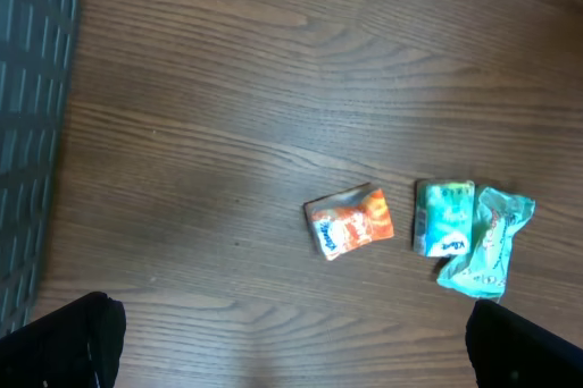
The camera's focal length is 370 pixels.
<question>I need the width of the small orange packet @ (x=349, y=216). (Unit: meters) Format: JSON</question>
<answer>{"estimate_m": 0.075}</answer>
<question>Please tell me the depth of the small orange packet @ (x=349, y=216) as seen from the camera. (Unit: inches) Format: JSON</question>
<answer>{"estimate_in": 13.4}</answer>
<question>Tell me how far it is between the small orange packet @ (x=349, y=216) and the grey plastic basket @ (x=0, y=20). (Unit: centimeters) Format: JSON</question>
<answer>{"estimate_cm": 27.8}</answer>
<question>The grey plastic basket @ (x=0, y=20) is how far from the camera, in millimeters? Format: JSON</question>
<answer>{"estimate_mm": 185}</answer>
